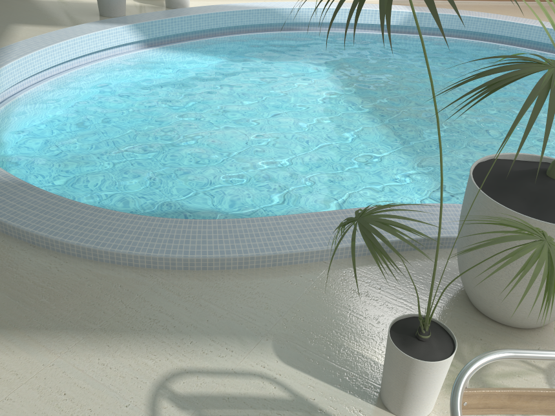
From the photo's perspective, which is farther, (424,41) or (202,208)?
(424,41)

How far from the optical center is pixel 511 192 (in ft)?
7.90

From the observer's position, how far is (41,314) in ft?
8.31

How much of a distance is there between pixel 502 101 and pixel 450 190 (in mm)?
2290

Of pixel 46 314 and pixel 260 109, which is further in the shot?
pixel 260 109

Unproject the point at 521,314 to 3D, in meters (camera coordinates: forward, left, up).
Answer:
(2.53, -1.06, -0.46)

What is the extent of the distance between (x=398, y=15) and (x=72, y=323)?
6915 millimetres

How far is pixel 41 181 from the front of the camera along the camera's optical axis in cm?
402

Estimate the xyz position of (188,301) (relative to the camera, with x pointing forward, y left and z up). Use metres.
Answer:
(2.67, 0.41, -0.43)

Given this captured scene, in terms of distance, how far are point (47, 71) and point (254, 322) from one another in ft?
14.3

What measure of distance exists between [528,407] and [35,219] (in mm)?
2499

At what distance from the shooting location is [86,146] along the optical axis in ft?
14.8

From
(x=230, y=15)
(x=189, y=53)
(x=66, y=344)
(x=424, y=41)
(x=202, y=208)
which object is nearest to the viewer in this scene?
(x=66, y=344)

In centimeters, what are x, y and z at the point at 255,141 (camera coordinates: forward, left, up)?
(480, 19, 56)

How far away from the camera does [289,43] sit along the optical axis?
7436 mm

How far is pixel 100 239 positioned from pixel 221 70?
152 inches

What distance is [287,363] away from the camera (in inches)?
94.0

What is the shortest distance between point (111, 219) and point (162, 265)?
44cm

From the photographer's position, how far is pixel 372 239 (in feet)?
6.26

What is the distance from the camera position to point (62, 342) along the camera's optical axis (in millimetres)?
2404

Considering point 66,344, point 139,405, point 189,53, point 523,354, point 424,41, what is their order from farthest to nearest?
1. point 424,41
2. point 189,53
3. point 66,344
4. point 139,405
5. point 523,354

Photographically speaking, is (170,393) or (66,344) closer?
(170,393)

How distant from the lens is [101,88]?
564cm
